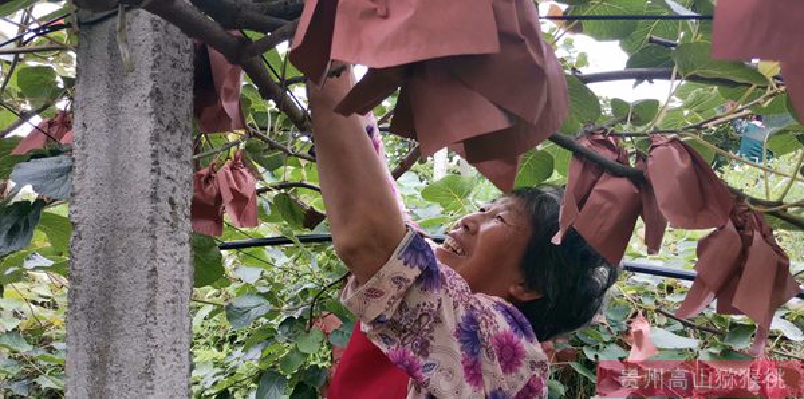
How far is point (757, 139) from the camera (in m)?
0.988
